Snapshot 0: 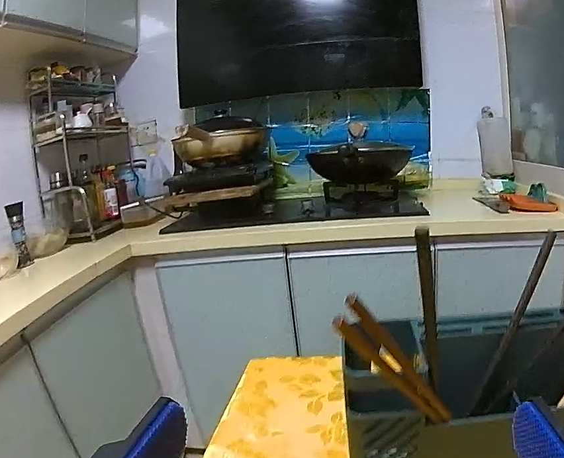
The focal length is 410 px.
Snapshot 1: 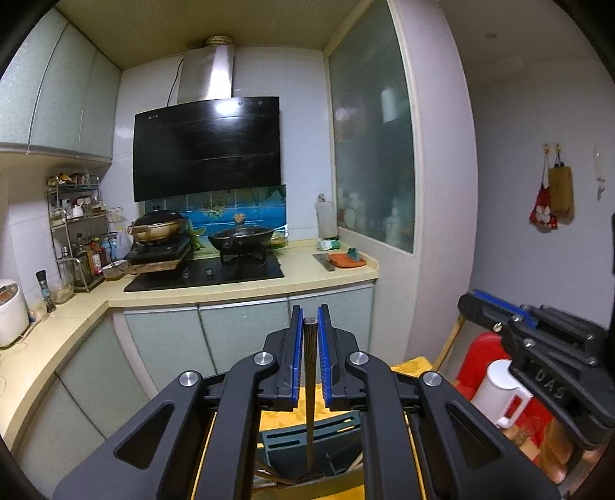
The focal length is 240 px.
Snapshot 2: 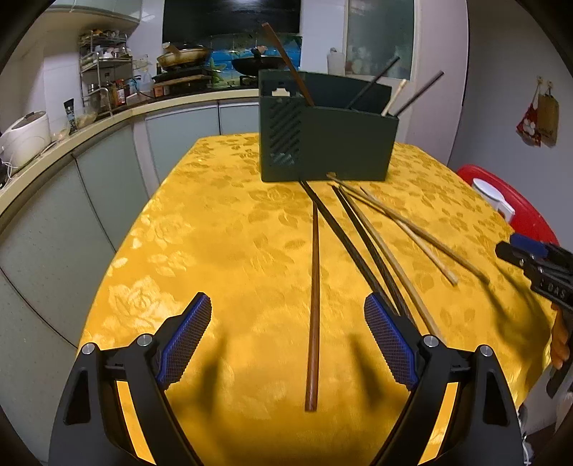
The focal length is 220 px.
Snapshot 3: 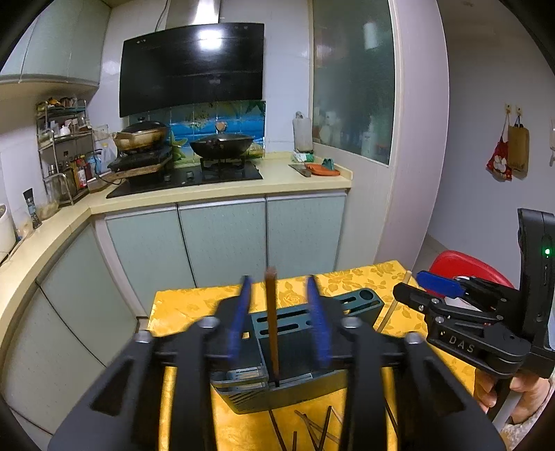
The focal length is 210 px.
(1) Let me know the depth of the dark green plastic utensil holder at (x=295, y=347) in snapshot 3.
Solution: approx. 0.7 ft
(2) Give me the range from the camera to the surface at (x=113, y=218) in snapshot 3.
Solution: approx. 2.4 ft
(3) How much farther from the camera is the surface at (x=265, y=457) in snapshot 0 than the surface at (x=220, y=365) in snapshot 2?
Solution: 0.9 ft
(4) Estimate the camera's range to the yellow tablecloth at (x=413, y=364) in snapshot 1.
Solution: approx. 1.8 ft
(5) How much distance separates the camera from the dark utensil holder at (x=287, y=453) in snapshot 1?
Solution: approx. 0.7 ft
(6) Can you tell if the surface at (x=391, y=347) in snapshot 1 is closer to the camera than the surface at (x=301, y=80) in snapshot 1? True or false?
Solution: true
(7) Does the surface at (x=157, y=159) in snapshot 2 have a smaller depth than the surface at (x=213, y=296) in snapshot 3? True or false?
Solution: false
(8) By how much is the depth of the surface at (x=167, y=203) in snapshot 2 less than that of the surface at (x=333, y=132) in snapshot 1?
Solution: 3.4 ft
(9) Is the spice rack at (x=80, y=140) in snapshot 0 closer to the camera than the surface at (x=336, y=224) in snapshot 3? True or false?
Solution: false
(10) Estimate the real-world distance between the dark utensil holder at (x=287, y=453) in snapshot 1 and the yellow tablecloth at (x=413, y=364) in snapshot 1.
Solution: approx. 1.5 ft
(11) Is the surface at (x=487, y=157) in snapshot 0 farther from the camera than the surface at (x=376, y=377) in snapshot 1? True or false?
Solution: true
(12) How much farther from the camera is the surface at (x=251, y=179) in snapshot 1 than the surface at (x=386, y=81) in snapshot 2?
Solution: 1.4 ft
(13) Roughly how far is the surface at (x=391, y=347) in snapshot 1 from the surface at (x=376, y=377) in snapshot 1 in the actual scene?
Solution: approx. 3.2 ft
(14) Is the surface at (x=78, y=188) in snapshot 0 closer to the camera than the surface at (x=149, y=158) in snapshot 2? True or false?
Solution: false
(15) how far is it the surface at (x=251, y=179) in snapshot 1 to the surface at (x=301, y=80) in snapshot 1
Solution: approx. 2.5 ft
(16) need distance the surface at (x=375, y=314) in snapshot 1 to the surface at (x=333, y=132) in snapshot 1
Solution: approx. 3.5 ft
